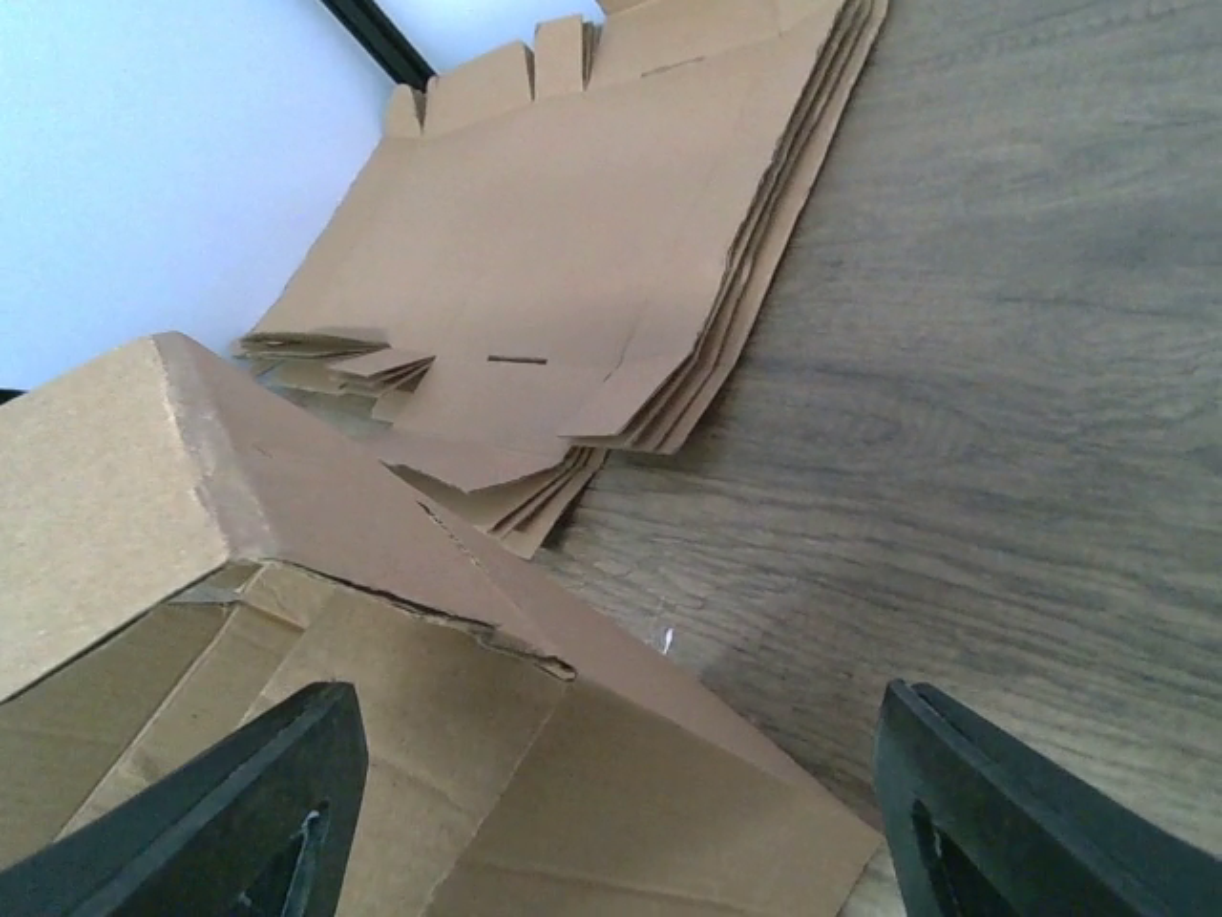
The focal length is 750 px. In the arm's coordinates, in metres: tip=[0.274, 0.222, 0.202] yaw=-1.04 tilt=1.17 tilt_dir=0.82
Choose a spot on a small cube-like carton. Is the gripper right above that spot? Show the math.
Small cube-like carton: at (210, 554)
Where the gripper would land: (966, 895)
Offset right in the picture ≈ -0.023 m
Offset up in the picture ≈ 0.010 m
Picture right, in the arm's axes = (cos(yaw), sin(yaw)) = (cos(-1.04), sin(-1.04)) = (0.506, -0.862)
Picture up, in the arm's axes = (-sin(yaw), cos(yaw)) = (0.862, 0.506)
Move = offset right × picture right + offset up × picture up = -0.023 × (0.506, -0.862) + 0.010 × (0.862, 0.506) = (-0.003, 0.025) m
New position = tip + move = (0.274, 0.222) + (-0.003, 0.025) = (0.271, 0.247) m
Distance to move = √((-0.003)² + 0.025²) = 0.025 m
Lined up (within 0.02 m)? 0.025 ≥ 0.02, so no
